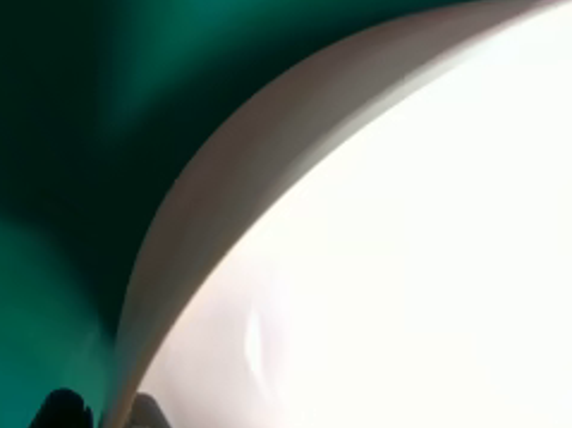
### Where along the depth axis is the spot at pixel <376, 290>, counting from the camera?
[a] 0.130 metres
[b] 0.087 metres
a

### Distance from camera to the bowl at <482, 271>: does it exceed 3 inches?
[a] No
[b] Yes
b

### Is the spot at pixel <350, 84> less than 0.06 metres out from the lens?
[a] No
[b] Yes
a

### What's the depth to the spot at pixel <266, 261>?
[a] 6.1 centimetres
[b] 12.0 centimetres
b

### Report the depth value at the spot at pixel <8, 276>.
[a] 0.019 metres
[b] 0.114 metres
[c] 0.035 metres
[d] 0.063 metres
b

